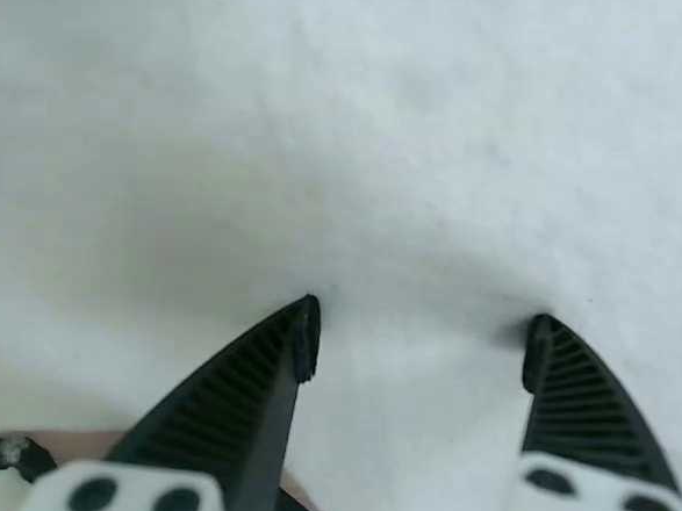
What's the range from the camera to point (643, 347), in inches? roughly 4.9 inches
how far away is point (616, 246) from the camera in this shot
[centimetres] roughly 11.3 centimetres
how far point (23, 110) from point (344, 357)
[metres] roughly 0.092 metres
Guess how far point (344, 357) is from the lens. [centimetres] roughly 13.5 centimetres
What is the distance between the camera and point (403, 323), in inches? roughly 5.1 inches
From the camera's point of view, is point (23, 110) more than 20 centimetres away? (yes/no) no
